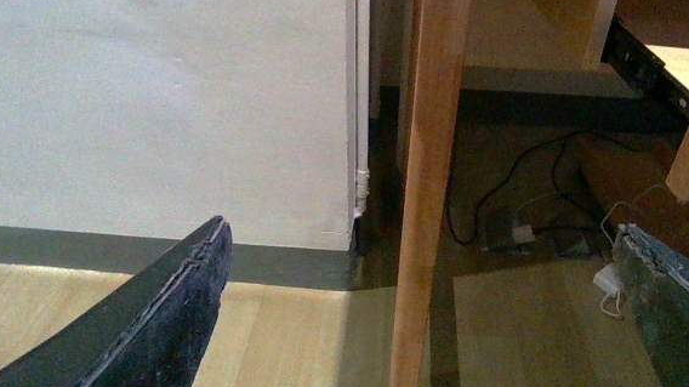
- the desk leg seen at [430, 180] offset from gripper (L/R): right: 4.0 centimeters
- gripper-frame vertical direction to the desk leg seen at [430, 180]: down
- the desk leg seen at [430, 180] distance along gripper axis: 30.1 centimeters
